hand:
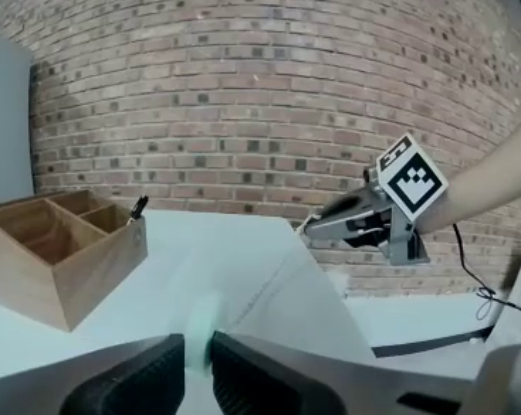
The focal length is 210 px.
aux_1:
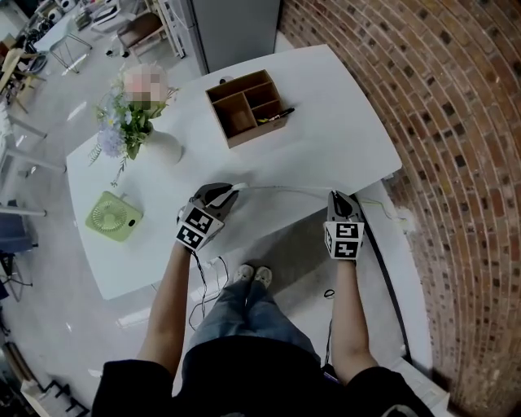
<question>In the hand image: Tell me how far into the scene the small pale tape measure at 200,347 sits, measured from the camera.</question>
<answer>4 inches</answer>
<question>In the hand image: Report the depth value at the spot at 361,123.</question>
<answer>32 inches</answer>
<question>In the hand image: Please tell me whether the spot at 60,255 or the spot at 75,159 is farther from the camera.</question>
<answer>the spot at 75,159</answer>
